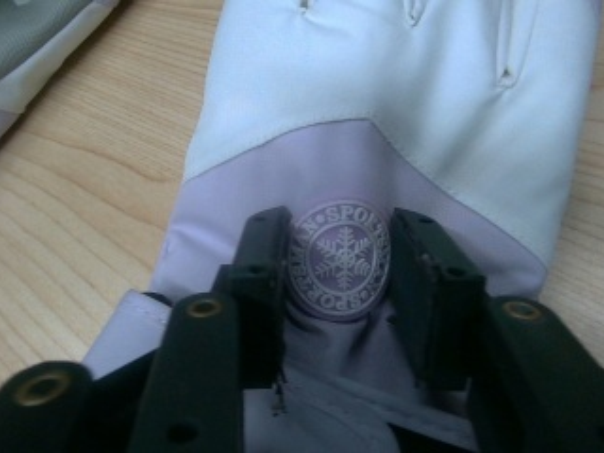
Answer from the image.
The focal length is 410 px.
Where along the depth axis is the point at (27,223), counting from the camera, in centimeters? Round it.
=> 15
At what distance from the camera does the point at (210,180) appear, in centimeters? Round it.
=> 10
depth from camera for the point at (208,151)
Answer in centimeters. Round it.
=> 10
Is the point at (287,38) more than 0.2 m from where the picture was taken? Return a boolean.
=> false
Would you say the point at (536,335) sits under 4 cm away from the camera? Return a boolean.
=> false
